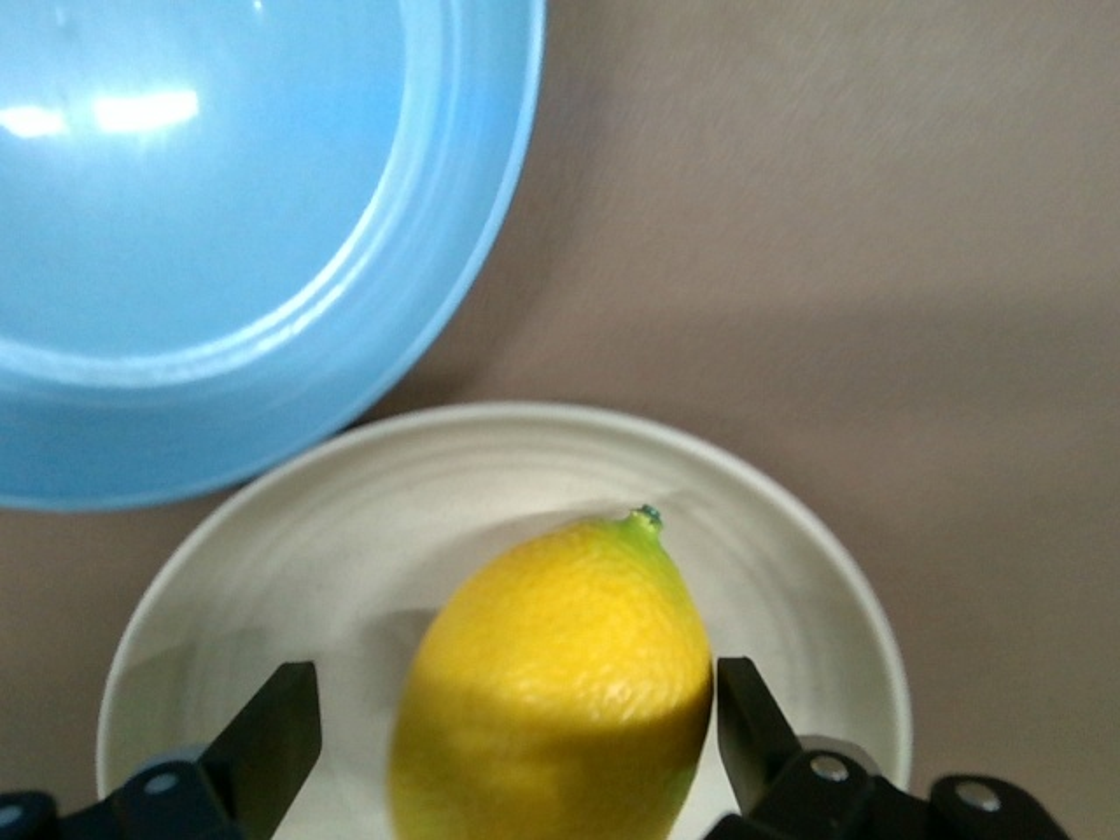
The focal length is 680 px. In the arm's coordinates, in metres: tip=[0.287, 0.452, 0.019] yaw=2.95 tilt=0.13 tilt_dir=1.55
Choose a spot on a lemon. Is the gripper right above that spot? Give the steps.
Lemon: at (557, 699)
Where the gripper would land: (519, 669)
Gap right in the image ≈ 0.009 m
Gap up in the image ≈ 0.018 m (as if seen from straight overhead; perspective puts the point's pixel below the landing spot)
Image right, in the arm's axes = (cos(yaw), sin(yaw)) = (cos(2.95), sin(2.95)) = (-0.982, 0.190)
Image up, in the arm's axes = (-sin(yaw), cos(yaw)) = (-0.190, -0.982)
Move = gap right × image right + gap up × image up = 0.009 × (-0.982, 0.190) + 0.018 × (-0.190, -0.982) = (-0.012, -0.016) m
Target = tip + move = (0.287, 0.452) + (-0.012, -0.016) = (0.275, 0.436) m
Distance to move = √((-0.012)² + (-0.016)²) = 0.02000 m
Lined up (within 0.02 m)? 0.02000 ≥ 0.02, so no
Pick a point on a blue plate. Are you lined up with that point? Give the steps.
Blue plate: at (254, 193)
Where the gripper would land: (519, 669)
Gap right in the image ≈ -0.053 m
Gap up in the image ≈ 0.112 m
Image right, in the arm's axes = (cos(yaw), sin(yaw)) = (cos(2.95), sin(2.95)) = (-0.982, 0.190)
Image up, in the arm's axes = (-sin(yaw), cos(yaw)) = (-0.190, -0.982)
Move = gap right × image right + gap up × image up = -0.053 × (-0.982, 0.190) + 0.112 × (-0.190, -0.982) = (0.031, -0.120) m
Target = tip + move = (0.287, 0.452) + (0.031, -0.120) = (0.318, 0.332) m
Distance to move = √(0.031² + (-0.120)²) = 0.124 m
Lined up (within 0.02 m)? 0.124 ≥ 0.02, so no
